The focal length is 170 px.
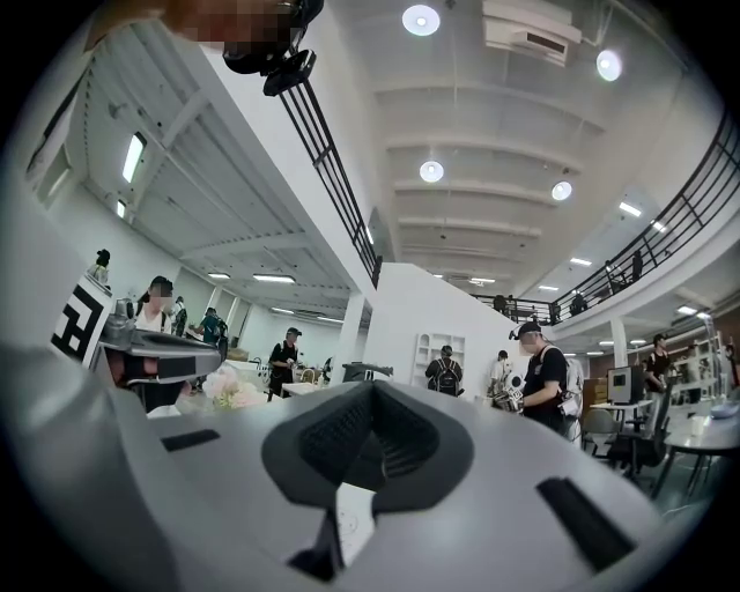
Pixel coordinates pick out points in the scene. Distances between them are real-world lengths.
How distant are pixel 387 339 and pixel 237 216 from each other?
3.77m

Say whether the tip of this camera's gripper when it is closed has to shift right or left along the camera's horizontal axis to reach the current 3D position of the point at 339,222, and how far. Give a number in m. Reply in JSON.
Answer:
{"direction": "left", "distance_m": 0.465}

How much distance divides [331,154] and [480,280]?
8736mm

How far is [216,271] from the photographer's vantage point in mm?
4607

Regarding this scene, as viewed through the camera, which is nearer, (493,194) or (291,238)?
(291,238)

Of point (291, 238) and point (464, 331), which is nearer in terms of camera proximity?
point (291, 238)

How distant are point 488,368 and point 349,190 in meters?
4.54

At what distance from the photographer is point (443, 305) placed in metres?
3.92

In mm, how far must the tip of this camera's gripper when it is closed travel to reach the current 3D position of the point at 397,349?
3910

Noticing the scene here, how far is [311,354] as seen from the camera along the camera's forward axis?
6.69 meters

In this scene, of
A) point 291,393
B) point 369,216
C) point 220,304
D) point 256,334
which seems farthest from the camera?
point 256,334

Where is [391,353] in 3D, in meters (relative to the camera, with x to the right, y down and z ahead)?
(0.424, 1.319, 3.795)

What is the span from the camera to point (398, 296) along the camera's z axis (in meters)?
4.32

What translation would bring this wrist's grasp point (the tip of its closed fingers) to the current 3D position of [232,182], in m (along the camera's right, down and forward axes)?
(-1.720, -1.449, 1.480)

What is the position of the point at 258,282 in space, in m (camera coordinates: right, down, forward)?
(-3.561, -0.375, 4.870)

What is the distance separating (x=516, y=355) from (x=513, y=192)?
4928 millimetres

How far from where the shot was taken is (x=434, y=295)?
408.6 centimetres

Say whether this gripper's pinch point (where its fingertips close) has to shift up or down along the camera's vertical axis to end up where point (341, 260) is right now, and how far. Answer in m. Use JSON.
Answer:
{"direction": "up", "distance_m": 0.553}

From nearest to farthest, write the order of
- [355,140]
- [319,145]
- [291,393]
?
[319,145]
[291,393]
[355,140]

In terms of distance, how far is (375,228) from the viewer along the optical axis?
5.80m

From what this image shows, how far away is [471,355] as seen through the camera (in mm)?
3366

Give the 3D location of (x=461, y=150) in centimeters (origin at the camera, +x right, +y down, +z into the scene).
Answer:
(250.6, -404.1, 374.4)

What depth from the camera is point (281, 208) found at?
6.534ft

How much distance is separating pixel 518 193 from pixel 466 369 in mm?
5591

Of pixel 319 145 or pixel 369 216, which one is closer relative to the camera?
pixel 319 145

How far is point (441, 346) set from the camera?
3529 millimetres

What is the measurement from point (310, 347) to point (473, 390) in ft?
19.55
